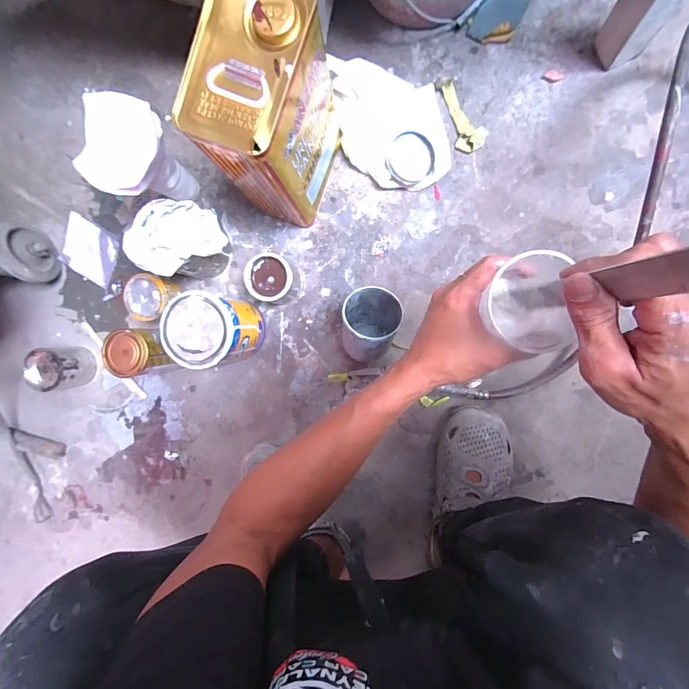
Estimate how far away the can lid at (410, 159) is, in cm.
53.9
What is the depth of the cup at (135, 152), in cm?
53.4
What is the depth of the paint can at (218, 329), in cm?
54.3
